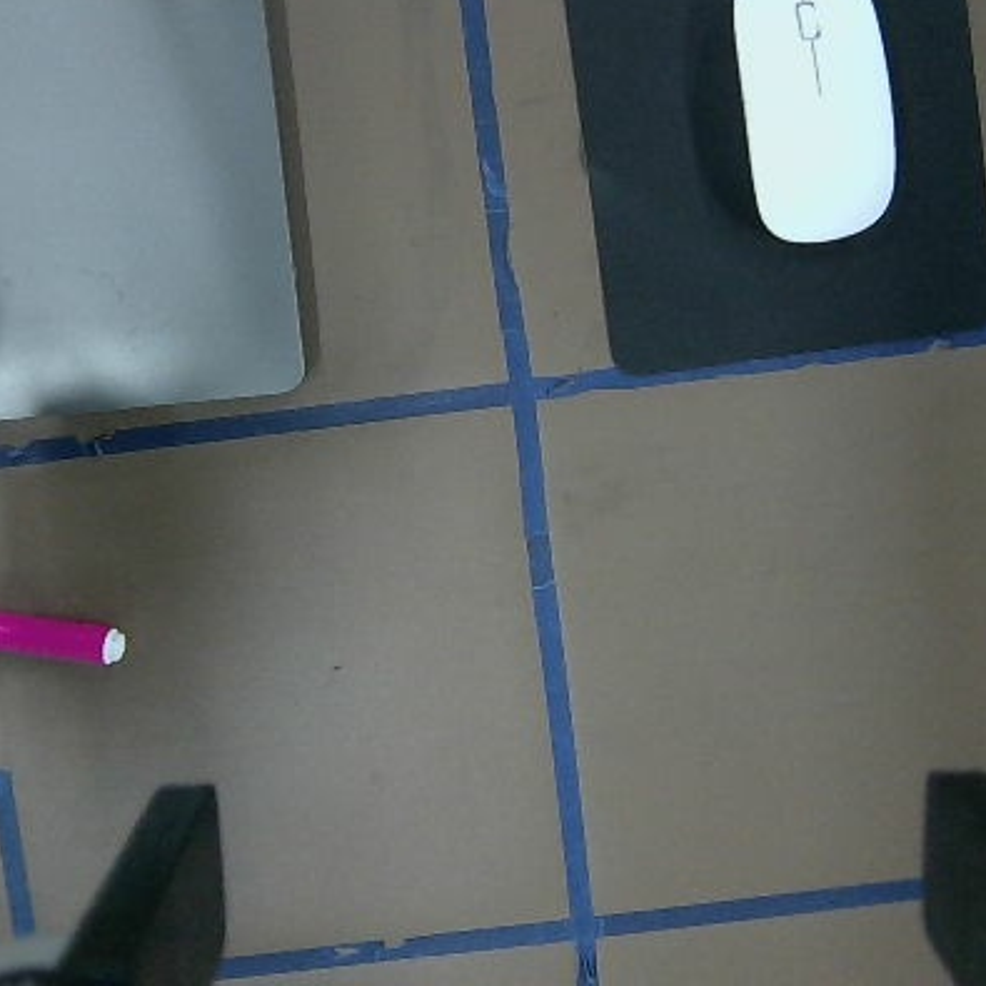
To center the gripper on the mouse @ x=810, y=43, go left or right?
Right.
gripper pushed 6.4 inches where it points... still short of the mouse @ x=810, y=43? Return a boolean.
True
How far is the mouse @ x=810, y=43 from the tool's pointing line, up or down, in the wrist camera image? Roughly is fine.
Up 6 inches.
